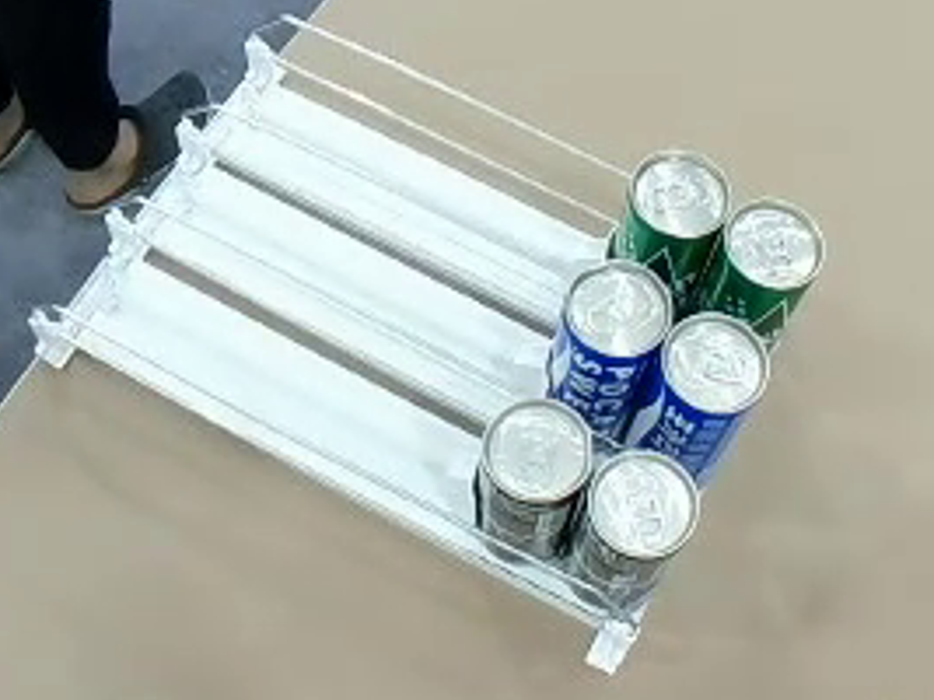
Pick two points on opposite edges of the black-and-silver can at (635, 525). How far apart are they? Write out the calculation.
True size ≈ 4.7 cm
Endpoints: (589, 495), (674, 551)
Apparent size = √((674 − 589)² + (551 − 495)²) = 102 px
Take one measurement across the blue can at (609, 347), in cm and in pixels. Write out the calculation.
True size ≈ 4.8 cm
Endpoints: (557, 325), (651, 365)
Apparent size = √((651 − 557)² + (365 − 325)²) = 102 px
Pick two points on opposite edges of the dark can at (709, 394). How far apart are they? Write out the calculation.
True size ≈ 4.6 cm
Endpoints: (656, 368), (744, 412)
Apparent size = √((744 − 656)² + (412 − 368)²) = 98 px
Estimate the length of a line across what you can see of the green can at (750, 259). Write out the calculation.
True size ≈ 4.7 cm
Endpoints: (721, 244), (806, 287)
Apparent size = √((806 − 721)² + (287 − 244)²) = 95 px
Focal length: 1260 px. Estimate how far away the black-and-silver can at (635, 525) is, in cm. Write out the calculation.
Distance = focal length × true size / apparent size = 1260 × 4.7 / 102 = 58.1 cm
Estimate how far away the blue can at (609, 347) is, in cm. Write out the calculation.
Distance = focal length × true size / apparent size = 1260 × 4.8 / 102 = 59.3 cm
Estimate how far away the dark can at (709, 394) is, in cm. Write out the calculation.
Distance = focal length × true size / apparent size = 1260 × 4.6 / 98 = 59.1 cm
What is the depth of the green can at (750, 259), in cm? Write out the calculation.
Distance = focal length × true size / apparent size = 1260 × 4.7 / 95 = 62.3 cm
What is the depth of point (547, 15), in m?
0.840
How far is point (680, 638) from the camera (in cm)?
67.5
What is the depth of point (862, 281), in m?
0.775
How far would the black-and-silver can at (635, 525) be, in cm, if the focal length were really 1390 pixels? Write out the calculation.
Distance = focal length × true size / apparent size = 1390 × 4.7 / 102 = 64.0 cm
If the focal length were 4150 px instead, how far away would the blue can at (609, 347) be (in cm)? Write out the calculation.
Distance = focal length × true size / apparent size = 4150 × 4.8 / 102 = 195.3 cm
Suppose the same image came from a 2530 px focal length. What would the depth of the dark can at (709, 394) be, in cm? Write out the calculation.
Distance = focal length × true size / apparent size = 2530 × 4.6 / 98 = 118.8 cm
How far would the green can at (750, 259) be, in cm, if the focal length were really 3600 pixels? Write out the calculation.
Distance = focal length × true size / apparent size = 3600 × 4.7 / 95 = 178.1 cm
